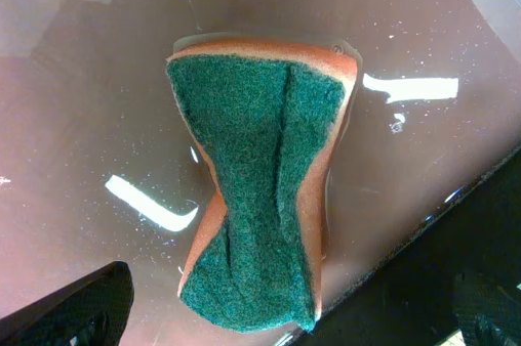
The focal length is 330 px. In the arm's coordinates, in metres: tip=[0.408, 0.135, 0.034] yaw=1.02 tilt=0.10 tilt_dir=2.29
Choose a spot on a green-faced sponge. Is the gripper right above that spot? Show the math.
Green-faced sponge: pixel (257, 183)
Where the gripper would land: (290, 255)
Error right in the image ≈ -0.010 m
Error up in the image ≈ 0.026 m
Image right, in the arm's axes = (cos(yaw), sin(yaw)) = (cos(1.02), sin(1.02)) = (0.523, 0.852)
Image up, in the arm's axes = (-sin(yaw), cos(yaw)) = (-0.852, 0.523)
Move = error right × image right + error up × image up = -0.010 × (0.523, 0.852) + 0.026 × (-0.852, 0.523) = (-0.027, 0.005) m
Goal = tip + move = (0.408, 0.135) + (-0.027, 0.005) = (0.381, 0.140) m
Length of the move = √((-0.027)² + 0.005²) = 0.027 m
Lined up (within 0.02 m)? 0.027 ≥ 0.02, so no
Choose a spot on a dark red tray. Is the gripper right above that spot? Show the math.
Dark red tray: pixel (69, 131)
Where the gripper would land: (290, 255)
Error right in the image ≈ -0.077 m
Error up in the image ≈ 0.035 m
Image right, in the arm's axes = (cos(yaw), sin(yaw)) = (cos(1.02), sin(1.02)) = (0.523, 0.852)
Image up, in the arm's axes = (-sin(yaw), cos(yaw)) = (-0.852, 0.523)
Move = error right × image right + error up × image up = -0.077 × (0.523, 0.852) + 0.035 × (-0.852, 0.523) = (-0.070, -0.047) m
Goal = tip + move = (0.408, 0.135) + (-0.070, -0.047) = (0.338, 0.088) m
Length of the move = √((-0.070)² + (-0.047)²) = 0.084 m
Lined up (within 0.02 m)? 0.084 ≥ 0.02, so no
